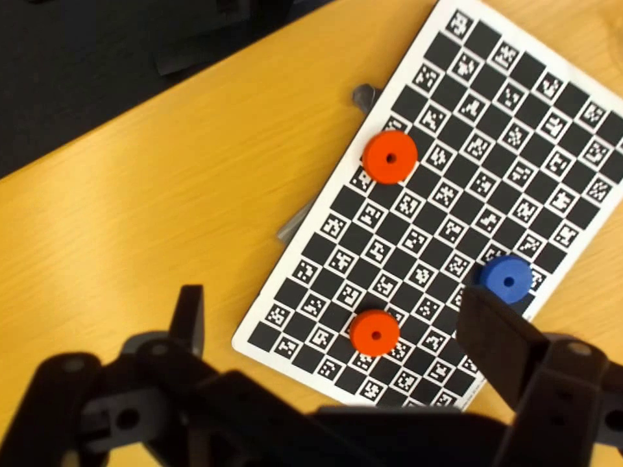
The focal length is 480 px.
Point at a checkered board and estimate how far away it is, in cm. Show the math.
Position in the image: (529, 52)
Opposite edges: (314, 389), (558, 56)
Size in pixels = √((558 - 314)² + (389 - 56)²) = 413 px
Actual size ≈ 29.9 cm
Depth = focal length · actual size / size in pixels = 480 · 29.9 / 413 = 34.8 cm
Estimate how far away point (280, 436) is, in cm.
8.0
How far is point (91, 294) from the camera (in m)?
0.383
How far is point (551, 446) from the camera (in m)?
0.076
